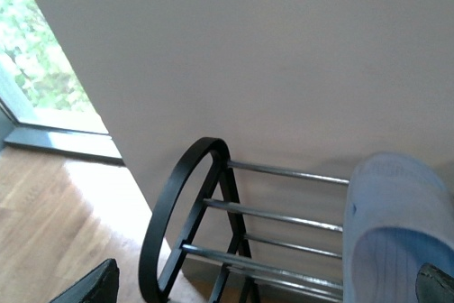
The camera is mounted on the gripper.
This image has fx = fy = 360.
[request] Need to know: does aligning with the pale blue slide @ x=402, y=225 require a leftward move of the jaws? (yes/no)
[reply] no
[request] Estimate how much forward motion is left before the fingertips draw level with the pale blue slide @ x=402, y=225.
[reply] 14 centimeters
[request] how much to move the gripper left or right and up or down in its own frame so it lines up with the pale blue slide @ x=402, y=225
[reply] right by 11 centimeters, then down by 9 centimeters
